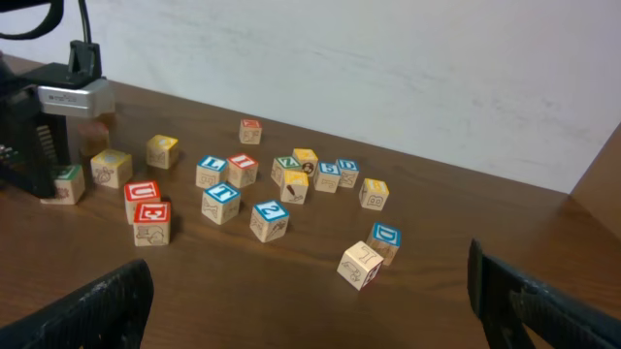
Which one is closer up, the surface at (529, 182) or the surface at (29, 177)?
surface at (29, 177)
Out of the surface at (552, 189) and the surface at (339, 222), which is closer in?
surface at (339, 222)
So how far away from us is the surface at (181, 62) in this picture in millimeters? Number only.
580
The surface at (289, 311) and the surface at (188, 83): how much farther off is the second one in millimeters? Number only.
322
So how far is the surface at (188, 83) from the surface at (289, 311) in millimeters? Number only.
484
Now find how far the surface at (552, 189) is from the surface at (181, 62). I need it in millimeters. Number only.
793
